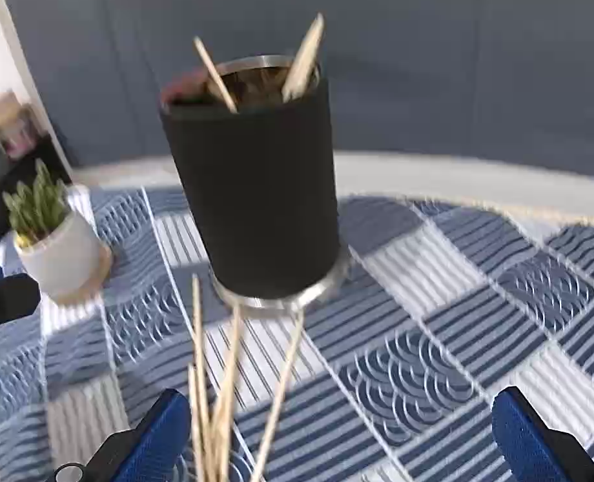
| farther object (the spot at pixel [586, 117] | the spot at pixel [391, 359]) | The spot at pixel [586, 117]. |
| the spot at pixel [429, 39] camera distance | 0.319 m. |
| depth to the spot at pixel [166, 192] | 0.428 m. |
| range to the spot at pixel [578, 303] | 0.255 m. |
| Euclidean distance the spot at pixel [312, 453] to the spot at pixel [429, 39] | 0.348 m. |
| camera-to-spot at pixel [312, 453] distance | 0.212 m. |
| camera range to the spot at pixel [201, 431] | 0.231 m. |
